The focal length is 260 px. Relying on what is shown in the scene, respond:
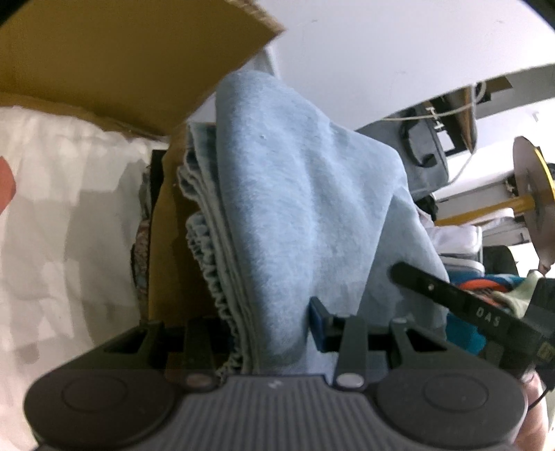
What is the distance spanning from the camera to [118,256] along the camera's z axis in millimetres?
194

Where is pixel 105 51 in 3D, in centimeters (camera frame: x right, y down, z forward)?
(-14.4, -15.2, 13.6)

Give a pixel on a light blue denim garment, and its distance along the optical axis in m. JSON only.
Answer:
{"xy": [298, 207], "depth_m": 0.122}

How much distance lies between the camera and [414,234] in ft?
0.626

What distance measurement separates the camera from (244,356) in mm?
105

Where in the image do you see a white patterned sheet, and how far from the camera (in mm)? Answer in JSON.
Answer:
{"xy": [62, 226], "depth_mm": 160}

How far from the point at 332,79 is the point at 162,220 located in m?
0.253

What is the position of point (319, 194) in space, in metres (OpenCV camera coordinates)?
(0.024, -0.022, 0.143)

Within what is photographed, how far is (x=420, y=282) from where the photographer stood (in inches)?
7.10

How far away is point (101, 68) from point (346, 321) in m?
0.267

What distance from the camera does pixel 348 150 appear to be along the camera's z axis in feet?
0.563

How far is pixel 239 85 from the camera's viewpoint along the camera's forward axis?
0.113 metres

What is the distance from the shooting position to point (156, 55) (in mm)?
169

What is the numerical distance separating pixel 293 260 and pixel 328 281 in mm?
39

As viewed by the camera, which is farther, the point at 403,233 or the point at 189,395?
the point at 403,233

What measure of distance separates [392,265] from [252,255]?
0.466 feet

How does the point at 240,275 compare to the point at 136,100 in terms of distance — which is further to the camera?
the point at 136,100

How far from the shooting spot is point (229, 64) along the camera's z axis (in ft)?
0.667

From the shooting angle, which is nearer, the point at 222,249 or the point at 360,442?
the point at 360,442
